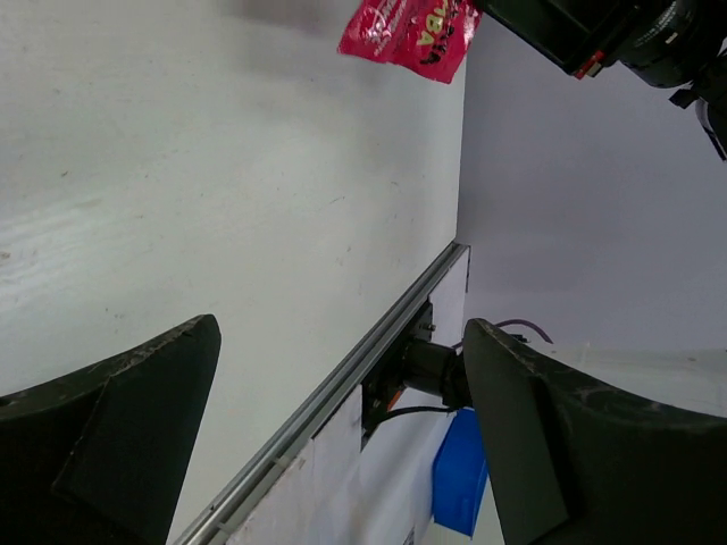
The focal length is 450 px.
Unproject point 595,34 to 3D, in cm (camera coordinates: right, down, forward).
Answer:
(15.3, -15.4, 28.1)

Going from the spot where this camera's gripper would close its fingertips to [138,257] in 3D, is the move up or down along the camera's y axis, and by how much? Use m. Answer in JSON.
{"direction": "up", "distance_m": 0.026}

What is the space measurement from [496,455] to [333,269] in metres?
0.278

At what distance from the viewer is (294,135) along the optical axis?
0.301 m

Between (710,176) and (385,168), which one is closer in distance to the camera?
(385,168)

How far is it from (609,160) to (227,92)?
56.8 cm

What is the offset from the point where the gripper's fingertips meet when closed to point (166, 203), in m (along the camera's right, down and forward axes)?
(-0.088, -0.053, 0.071)

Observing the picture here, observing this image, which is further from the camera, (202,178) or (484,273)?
(484,273)

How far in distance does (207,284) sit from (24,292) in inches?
3.73

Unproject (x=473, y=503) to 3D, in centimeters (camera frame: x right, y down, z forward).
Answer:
(23.2, 44.5, 86.9)

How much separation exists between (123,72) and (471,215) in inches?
24.66

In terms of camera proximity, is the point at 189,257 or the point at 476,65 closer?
the point at 189,257

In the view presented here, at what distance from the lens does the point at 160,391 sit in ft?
0.353

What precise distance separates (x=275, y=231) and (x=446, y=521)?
0.869 metres

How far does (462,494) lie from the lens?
2.870 ft

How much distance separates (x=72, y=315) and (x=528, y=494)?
18.6 cm

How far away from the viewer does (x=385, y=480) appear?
63.4cm

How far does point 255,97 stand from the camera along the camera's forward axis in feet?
0.856

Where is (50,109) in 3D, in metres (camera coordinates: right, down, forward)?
(-0.115, -0.063, 0.167)

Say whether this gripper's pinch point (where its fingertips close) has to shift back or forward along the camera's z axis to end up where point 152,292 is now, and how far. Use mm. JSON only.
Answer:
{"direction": "forward", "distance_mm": 73}

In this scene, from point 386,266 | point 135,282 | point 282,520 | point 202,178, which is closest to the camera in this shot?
point 135,282

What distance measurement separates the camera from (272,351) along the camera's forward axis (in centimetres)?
32.3

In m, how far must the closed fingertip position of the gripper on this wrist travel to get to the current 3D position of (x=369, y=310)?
0.317

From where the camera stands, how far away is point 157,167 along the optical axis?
0.212 metres

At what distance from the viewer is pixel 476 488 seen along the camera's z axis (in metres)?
0.856

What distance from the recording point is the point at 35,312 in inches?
6.90

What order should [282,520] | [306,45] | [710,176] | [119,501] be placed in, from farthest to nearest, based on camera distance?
[710,176] > [282,520] > [306,45] > [119,501]
